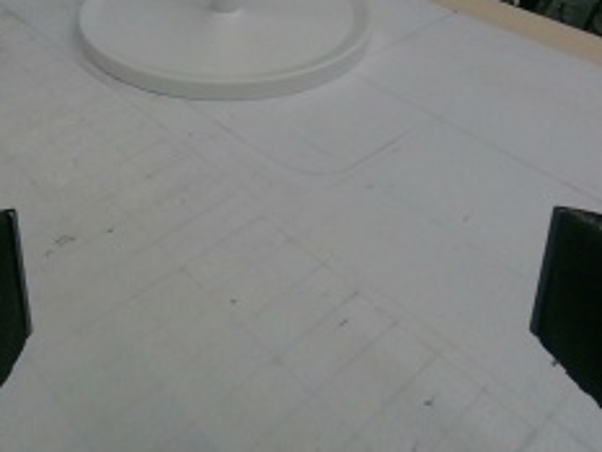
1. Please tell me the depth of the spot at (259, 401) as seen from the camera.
0.196 m
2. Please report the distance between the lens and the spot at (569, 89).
0.364 m
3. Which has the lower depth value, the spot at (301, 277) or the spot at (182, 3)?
The spot at (301, 277)
